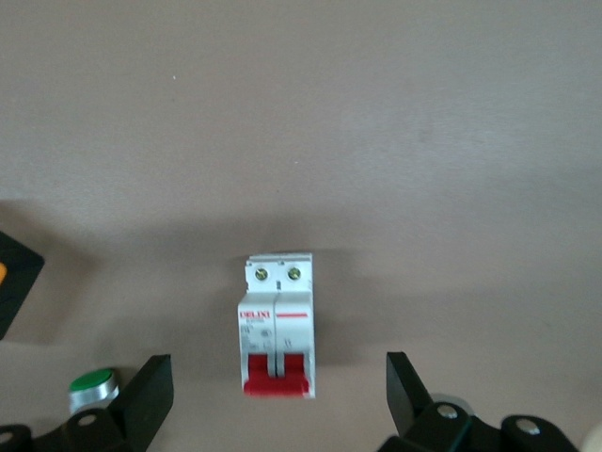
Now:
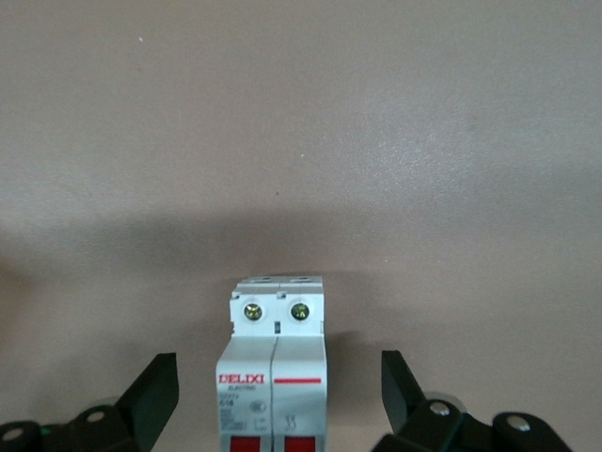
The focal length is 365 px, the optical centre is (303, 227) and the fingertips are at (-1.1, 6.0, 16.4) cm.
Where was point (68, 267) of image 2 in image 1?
[121, 249]
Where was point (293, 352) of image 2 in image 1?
[289, 299]
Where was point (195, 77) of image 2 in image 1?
[215, 105]
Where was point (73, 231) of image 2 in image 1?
[125, 221]
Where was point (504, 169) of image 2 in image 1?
[449, 170]
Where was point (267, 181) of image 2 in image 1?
[270, 182]
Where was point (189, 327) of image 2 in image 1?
[213, 291]
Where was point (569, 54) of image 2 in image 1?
[494, 83]
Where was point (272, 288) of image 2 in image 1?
[274, 259]
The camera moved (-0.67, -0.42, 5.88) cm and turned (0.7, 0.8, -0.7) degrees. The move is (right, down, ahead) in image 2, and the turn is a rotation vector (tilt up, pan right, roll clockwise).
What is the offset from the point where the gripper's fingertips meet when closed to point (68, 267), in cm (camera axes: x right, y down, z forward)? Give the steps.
In image 1: (121, 249)
Lens distortion: small
With the camera's turn undone = (121, 249) rotated by (-0.7, -0.8, 0.7) degrees = (114, 251)
Parallax in x = 114 - 68 = 46 px
Pixels from centre = 114 - 303 = -189 px
Depth = (focal length · move right - pixels from centre · move ahead) / parallax = (365 · (-0.67) - (-189) · 5.88) / 46 = (-244.55 - (-1111.32)) / 46 = 866.77 / 46 = 18.8 cm
Right of the camera = (x - centre x) · depth / focal length = (68 - 303) · 18.8 / 365 = -12.1 cm
Down from the camera = (y - centre y) · depth / focal length = (267 - 227) · 18.8 / 365 = 2.1 cm
Offset = (right, down, depth) - fingertips = (-12.1, 2.1, 18.8) - (-1.1, 6.0, 16.4) = (-11.0, -3.9, 2.4) cm
Between the fingers? no
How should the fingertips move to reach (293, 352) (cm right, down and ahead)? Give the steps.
In image 1: (289, 299)
Lens distortion: small
With the camera's turn undone = (289, 299) rotated by (-0.7, -0.8, 0.7) degrees = (283, 303)
Parallax in y = 303 - 352 = -49 px
Pixels from centre = 303 - 227 = 76 px
Depth = (focal length · move down - pixels from centre · move ahead) / parallax = (365 · (-0.42) - 76 · 5.88) / (-49) = (-153.3 - 446.88) / (-49) = -600.18 / (-49) = 12.2 cm
Right of the camera = (x - centre x) · depth / focal length = (293 - 303) · 12.2 / 365 = -0.3 cm
Down from the camera = (y - centre y) · depth / focal length = (352 - 227) · 12.2 / 365 = 4.2 cm
Offset = (right, down, depth) - fingertips = (-0.3, 4.2, 12.2) - (-1.1, 6.0, 16.4) = (0.8, -1.8, -4.2) cm
Between the fingers? no
